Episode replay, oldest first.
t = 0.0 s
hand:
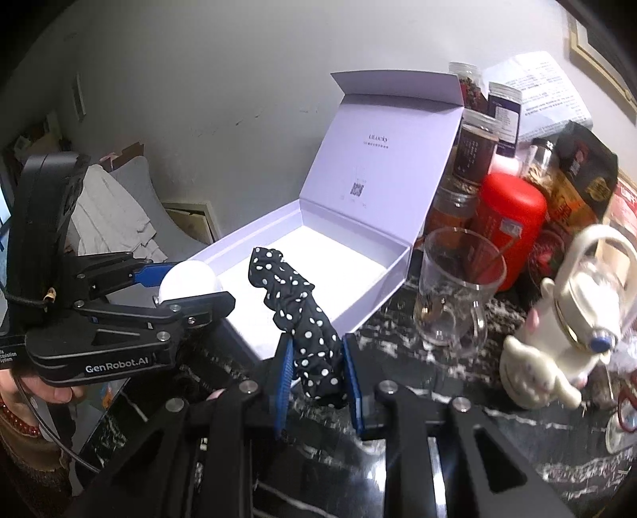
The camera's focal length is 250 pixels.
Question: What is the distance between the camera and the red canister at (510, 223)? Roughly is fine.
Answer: about 22 centimetres

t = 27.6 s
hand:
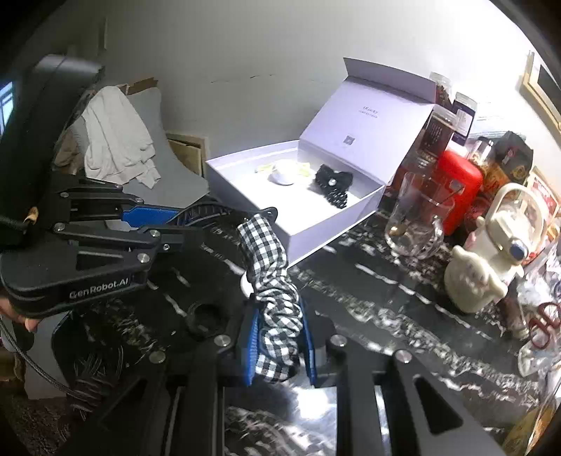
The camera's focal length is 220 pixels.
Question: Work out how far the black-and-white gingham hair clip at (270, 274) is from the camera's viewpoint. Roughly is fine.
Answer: about 11 centimetres

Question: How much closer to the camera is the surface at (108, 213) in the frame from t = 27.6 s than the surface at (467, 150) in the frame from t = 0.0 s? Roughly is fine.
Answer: 13 centimetres

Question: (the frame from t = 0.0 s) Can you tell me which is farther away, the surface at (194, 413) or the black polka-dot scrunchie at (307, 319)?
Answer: the black polka-dot scrunchie at (307, 319)

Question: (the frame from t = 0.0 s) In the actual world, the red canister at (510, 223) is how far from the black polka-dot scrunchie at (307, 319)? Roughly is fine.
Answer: about 27 centimetres

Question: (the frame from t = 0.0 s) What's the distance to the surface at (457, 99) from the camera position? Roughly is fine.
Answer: about 23 centimetres

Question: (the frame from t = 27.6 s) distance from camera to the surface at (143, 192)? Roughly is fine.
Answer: about 75 centimetres

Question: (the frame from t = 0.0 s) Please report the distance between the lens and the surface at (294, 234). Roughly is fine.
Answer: about 43 centimetres

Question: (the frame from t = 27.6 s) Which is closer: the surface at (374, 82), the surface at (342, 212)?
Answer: the surface at (342, 212)

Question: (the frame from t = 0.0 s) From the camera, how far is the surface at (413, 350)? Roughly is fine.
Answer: about 26 centimetres

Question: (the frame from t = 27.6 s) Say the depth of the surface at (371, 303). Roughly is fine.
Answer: about 24 centimetres

